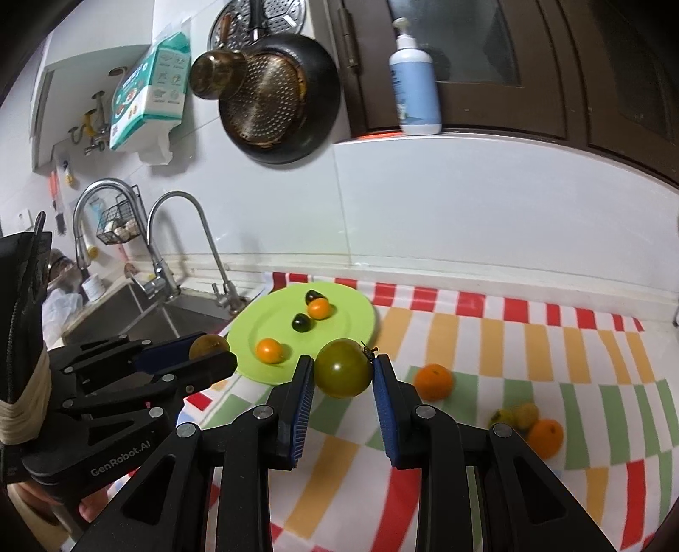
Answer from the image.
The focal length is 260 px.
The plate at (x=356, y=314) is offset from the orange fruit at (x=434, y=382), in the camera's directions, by 7.3 centimetres to the left, 5.8 centimetres up and 13.7 centimetres forward.
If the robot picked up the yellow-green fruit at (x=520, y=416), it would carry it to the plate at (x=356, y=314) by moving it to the left in the frame.
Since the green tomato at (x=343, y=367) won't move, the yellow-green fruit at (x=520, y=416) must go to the left in the image to meet it.
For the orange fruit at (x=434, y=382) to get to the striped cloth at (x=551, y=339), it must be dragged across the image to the right.
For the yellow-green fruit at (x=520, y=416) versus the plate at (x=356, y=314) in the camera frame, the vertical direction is down.
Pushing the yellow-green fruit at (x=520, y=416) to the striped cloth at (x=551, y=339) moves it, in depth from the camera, farther
